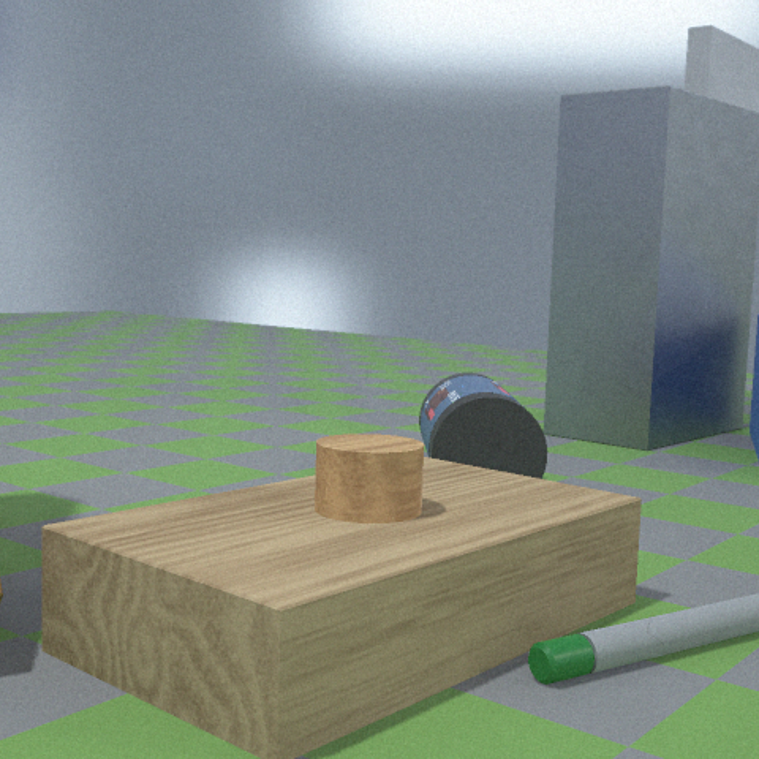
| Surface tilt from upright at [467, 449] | 0° |
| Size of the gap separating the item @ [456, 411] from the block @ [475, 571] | 0.049 m |
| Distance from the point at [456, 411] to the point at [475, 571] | 0.160 m |
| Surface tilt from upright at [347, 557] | 90° |
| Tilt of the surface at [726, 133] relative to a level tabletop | 90° |
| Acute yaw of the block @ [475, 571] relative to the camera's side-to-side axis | 48° |
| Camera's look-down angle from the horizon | 7° |
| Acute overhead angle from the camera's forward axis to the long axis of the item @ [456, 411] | 1° |
